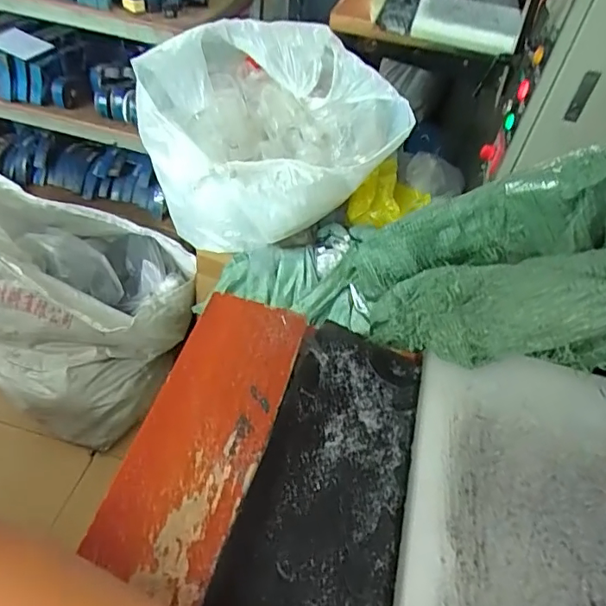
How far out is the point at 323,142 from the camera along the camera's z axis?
122.5cm

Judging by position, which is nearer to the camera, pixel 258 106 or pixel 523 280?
pixel 523 280

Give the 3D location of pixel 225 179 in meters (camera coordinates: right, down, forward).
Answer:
(-0.149, -0.237, 0.996)

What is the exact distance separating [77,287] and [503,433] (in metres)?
1.145

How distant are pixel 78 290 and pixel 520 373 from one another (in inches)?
42.89

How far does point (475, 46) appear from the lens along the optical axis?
1.344 metres

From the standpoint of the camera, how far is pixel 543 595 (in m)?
0.388

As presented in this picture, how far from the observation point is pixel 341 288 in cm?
126.6

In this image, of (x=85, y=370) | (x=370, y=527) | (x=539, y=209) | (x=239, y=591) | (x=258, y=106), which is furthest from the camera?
(x=85, y=370)

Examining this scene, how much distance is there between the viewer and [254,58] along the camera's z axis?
1.119 meters

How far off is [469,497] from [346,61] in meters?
1.004

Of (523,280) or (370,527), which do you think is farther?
(523,280)

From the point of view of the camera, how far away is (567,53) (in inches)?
33.32

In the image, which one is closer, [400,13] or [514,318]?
[514,318]

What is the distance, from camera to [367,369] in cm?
54.1

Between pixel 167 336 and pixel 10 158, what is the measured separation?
0.626 m

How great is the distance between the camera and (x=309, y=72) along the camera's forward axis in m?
1.192

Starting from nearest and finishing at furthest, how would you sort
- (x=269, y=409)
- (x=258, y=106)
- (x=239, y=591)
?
(x=239, y=591)
(x=269, y=409)
(x=258, y=106)

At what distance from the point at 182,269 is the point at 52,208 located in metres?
0.368

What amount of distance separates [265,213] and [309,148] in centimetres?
22.9

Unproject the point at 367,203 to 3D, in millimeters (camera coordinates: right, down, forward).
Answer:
(173, -269, 1395)

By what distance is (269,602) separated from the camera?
38.9cm

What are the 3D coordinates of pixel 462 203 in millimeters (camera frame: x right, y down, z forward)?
(186, -116, 604)
